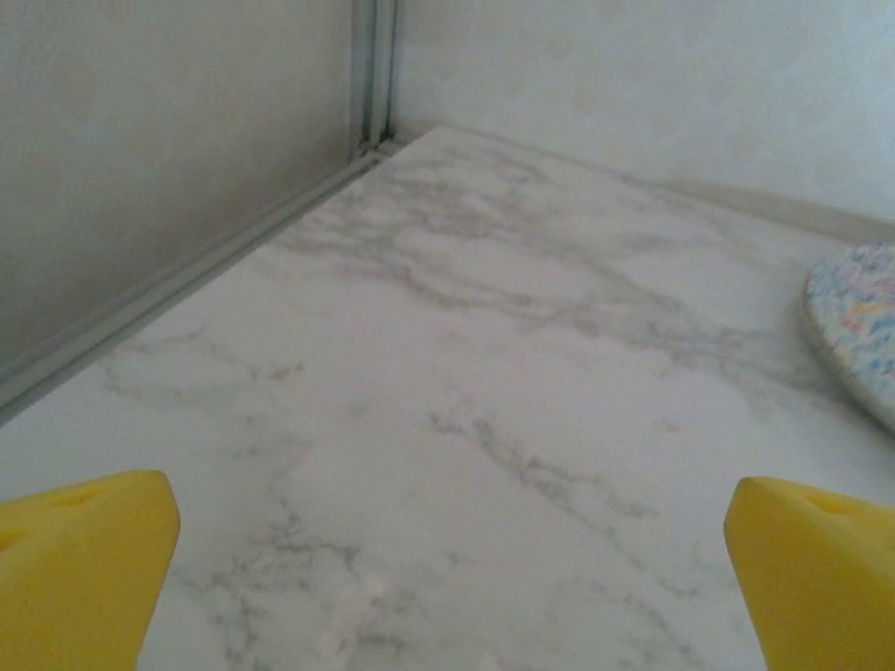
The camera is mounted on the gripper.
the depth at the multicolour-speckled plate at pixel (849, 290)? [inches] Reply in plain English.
Looks like 12.9 inches.
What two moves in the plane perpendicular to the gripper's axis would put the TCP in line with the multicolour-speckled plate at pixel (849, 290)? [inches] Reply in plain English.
Move 9.4 inches right and 2.6 inches down.
